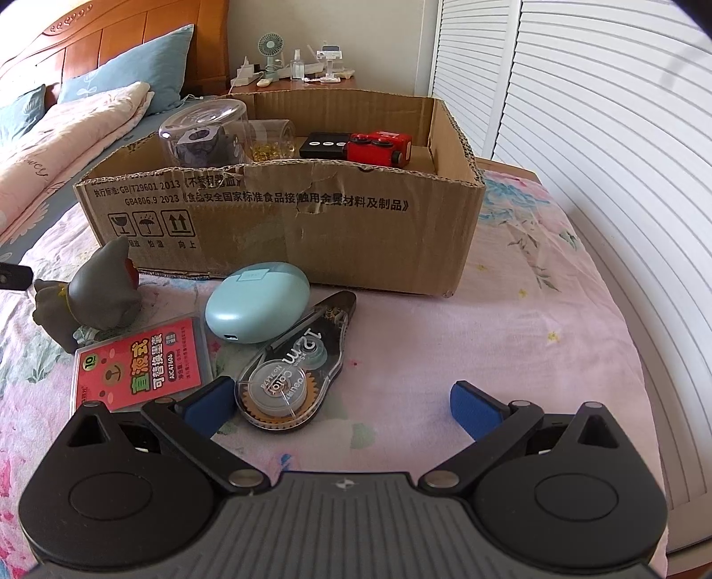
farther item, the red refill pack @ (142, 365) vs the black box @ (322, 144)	the black box
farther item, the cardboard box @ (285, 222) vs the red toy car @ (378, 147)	the red toy car
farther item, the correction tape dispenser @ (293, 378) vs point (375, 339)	point (375, 339)
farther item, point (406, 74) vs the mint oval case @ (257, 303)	point (406, 74)
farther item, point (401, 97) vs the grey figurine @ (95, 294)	point (401, 97)
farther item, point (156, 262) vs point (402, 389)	point (156, 262)
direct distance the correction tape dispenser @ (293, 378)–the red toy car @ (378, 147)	8.4 inches
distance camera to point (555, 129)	16.0 inches
